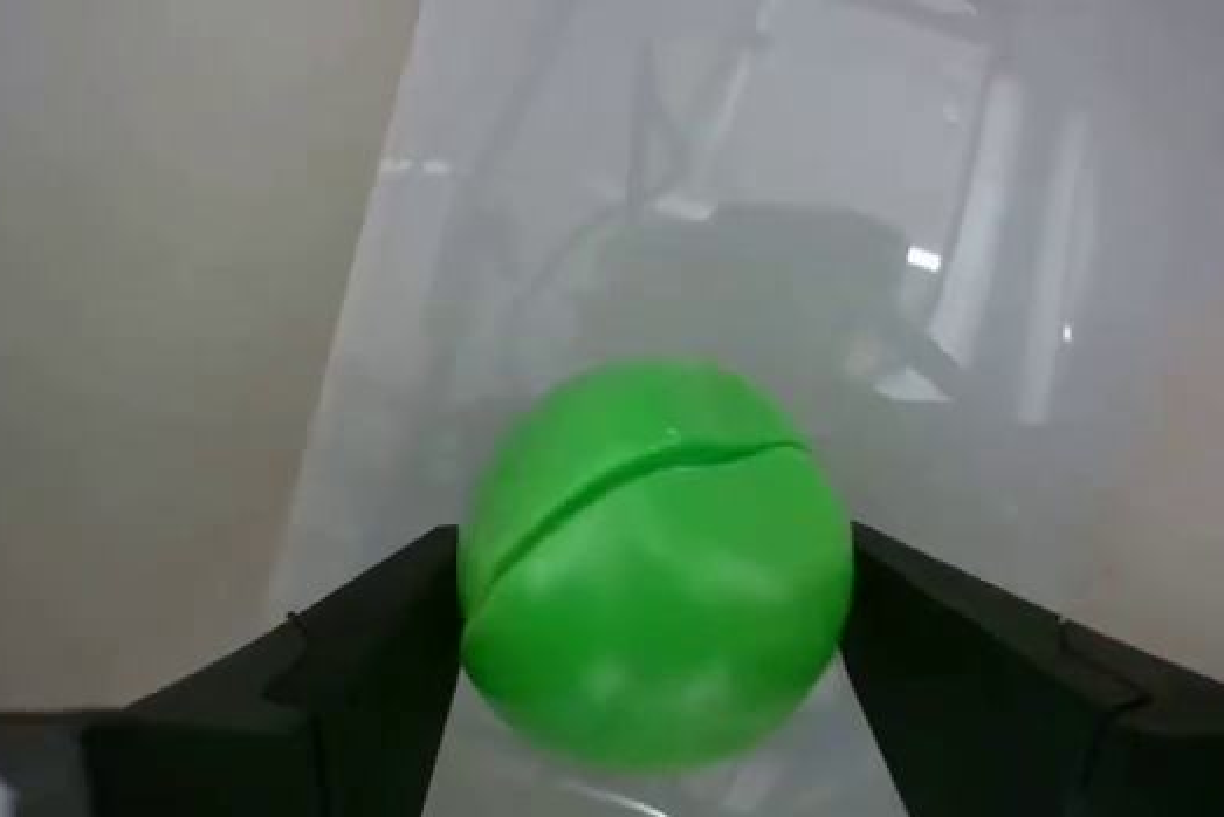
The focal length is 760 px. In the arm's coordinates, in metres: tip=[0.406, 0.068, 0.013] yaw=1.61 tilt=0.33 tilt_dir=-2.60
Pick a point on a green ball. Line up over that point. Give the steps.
Green ball: pixel (654, 537)
Where the gripper would land: (646, 555)
Error right in the picture ≈ 0.002 m
Error up in the picture ≈ 0.008 m
Picture right, in the arm's axes = (cos(yaw), sin(yaw)) = (cos(1.61), sin(1.61)) = (-0.039, 0.999)
Picture up, in the arm's axes = (-sin(yaw), cos(yaw)) = (-0.999, -0.039)
Move = error right × picture right + error up × picture up = 0.002 × (-0.039, 0.999) + 0.008 × (-0.999, -0.039) = (-0.008, 0.002) m
Target = tip + move = (0.406, 0.068) + (-0.008, 0.002) = (0.398, 0.070) m
Distance to move = √((-0.008)² + 0.002²) = 0.008 m
Lined up before moving (within 0.02 m)? 0.008 < 0.02, so yes
